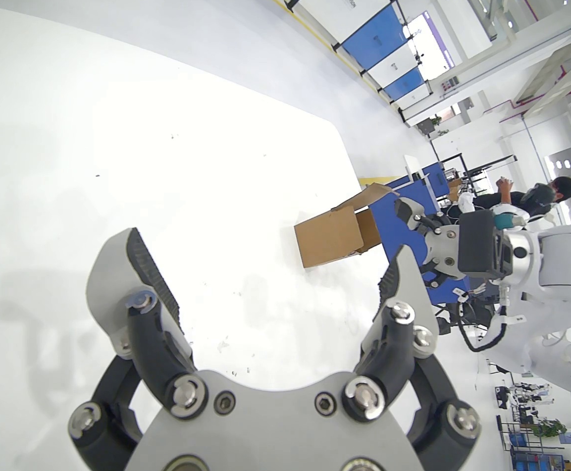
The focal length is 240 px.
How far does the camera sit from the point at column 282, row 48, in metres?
2.529 metres

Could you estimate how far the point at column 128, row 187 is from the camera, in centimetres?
23.8 centimetres

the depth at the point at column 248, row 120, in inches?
17.2 inches

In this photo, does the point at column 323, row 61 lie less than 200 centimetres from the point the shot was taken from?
no

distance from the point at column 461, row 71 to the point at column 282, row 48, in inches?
193.7 inches

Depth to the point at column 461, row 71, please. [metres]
5.090 metres

